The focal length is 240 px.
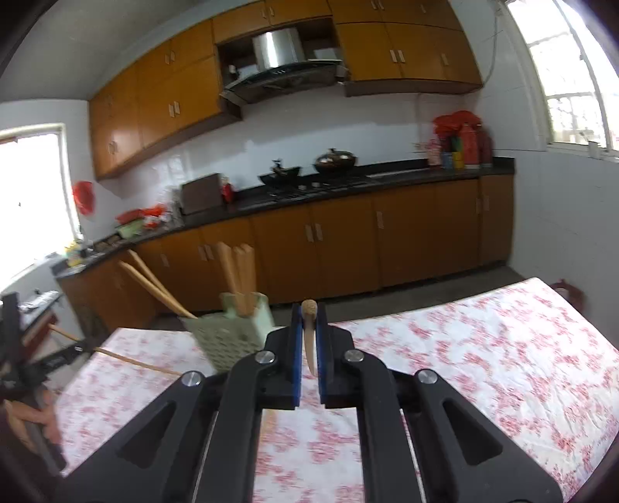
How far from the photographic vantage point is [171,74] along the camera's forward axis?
1.24 metres

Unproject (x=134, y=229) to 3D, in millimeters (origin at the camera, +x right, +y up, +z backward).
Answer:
(-1640, 218, -1805)

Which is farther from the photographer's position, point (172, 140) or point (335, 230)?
point (172, 140)

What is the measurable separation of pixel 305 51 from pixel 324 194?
1.35 metres

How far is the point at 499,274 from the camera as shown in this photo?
4.509 feet

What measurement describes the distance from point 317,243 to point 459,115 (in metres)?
1.58

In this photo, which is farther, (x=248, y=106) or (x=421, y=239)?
(x=248, y=106)

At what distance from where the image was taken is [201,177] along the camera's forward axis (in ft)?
6.24

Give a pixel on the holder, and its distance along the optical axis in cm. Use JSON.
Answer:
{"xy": [228, 332], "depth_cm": 31.0}

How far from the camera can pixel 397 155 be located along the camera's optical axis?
1732 millimetres

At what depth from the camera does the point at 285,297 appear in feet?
5.33

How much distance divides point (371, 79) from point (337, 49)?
461 mm

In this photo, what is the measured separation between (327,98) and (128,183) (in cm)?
220.1

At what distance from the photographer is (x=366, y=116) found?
164.6 cm

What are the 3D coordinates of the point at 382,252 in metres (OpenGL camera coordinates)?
(0.468, 0.004, -1.455)

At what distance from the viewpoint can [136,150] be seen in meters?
1.48

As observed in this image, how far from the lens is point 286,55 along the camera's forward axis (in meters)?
1.25
